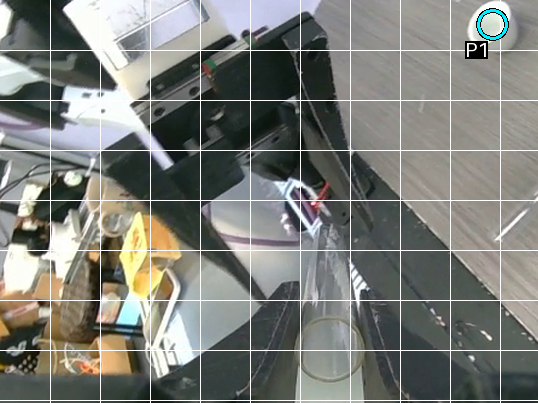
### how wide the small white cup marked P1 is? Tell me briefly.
Close to 48 millimeters.

